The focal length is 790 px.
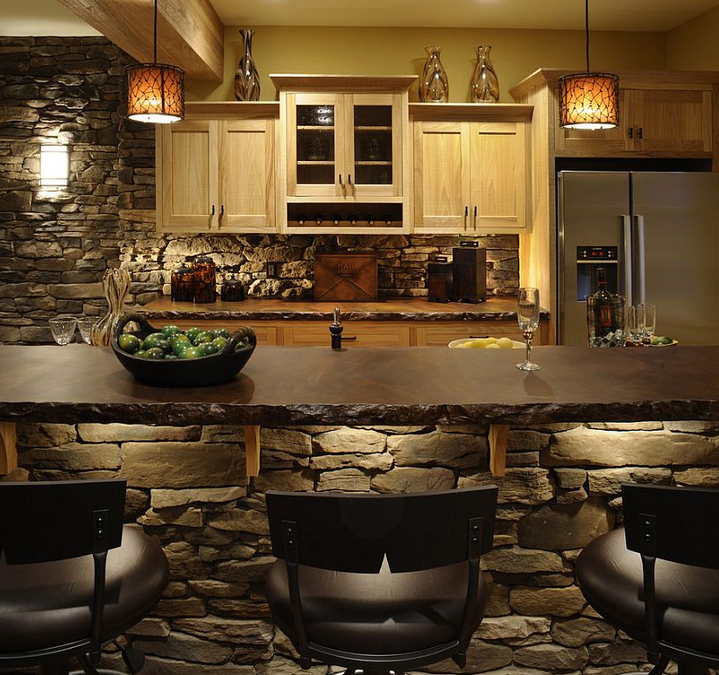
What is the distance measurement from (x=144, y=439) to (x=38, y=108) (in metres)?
4.33

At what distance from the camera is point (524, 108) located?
17.3ft

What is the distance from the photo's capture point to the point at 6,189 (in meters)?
5.72

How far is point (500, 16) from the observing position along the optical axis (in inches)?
208

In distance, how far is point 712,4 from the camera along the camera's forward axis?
5038 millimetres

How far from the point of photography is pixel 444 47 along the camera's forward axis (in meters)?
5.57

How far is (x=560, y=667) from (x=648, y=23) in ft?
15.3

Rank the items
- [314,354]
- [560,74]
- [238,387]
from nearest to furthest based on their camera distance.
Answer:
1. [238,387]
2. [314,354]
3. [560,74]

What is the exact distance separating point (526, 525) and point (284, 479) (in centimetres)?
68

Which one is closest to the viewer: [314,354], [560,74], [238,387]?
[238,387]

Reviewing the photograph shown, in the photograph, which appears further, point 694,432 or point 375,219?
point 375,219

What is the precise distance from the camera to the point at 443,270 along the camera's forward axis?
17.9 feet

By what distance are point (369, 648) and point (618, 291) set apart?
385 centimetres

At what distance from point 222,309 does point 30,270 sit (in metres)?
1.73

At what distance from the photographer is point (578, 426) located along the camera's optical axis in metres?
2.19

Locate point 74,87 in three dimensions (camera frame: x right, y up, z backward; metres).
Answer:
(-2.04, 1.78, -5.63)

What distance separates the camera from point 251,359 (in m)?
2.60

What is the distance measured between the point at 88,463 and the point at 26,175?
4179 mm

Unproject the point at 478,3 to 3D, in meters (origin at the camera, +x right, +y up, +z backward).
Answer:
(0.75, 2.11, -5.01)

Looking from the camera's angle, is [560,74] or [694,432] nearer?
[694,432]

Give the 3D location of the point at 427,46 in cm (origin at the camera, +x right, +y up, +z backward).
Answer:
(48, 203, -554)

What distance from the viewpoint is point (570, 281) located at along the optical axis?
4892mm

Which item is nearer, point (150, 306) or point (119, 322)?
point (119, 322)
